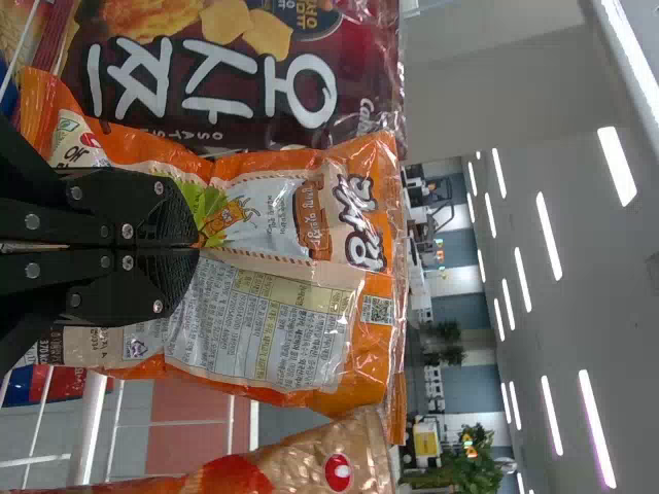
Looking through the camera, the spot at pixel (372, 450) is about 18.7 centimetres away.
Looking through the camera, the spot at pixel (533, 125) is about 196.2 centimetres away.
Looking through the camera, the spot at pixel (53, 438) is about 23.6 centimetres away.
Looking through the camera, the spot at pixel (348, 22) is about 28.3 centimetres away.
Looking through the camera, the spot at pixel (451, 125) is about 204.3 centimetres away.
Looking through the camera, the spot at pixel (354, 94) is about 26.8 centimetres away.
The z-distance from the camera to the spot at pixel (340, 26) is 27.8 centimetres.
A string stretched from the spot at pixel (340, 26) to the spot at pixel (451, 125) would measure 191.4 centimetres.
